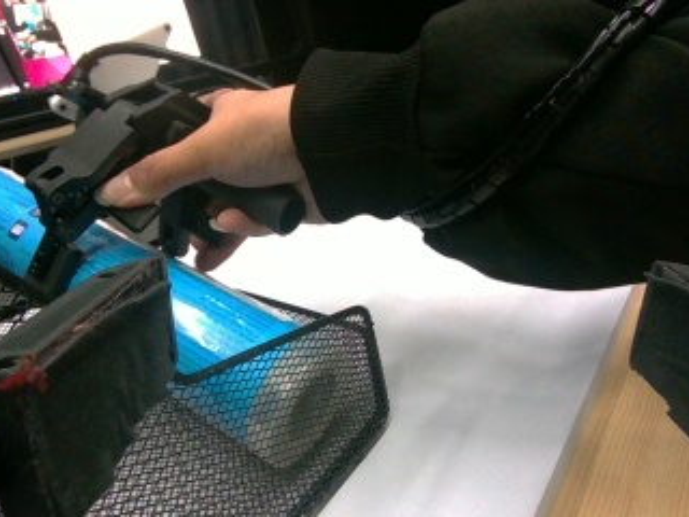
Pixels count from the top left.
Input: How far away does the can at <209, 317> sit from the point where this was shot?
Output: 22.2 cm
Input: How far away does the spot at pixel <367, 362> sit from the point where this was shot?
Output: 21.9 cm
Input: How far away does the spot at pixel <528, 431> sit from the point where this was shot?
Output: 21.9 cm
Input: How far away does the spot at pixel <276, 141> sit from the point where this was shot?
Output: 20.0 cm
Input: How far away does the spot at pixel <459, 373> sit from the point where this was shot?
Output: 26.6 cm
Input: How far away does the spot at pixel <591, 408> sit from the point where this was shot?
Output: 23.1 cm
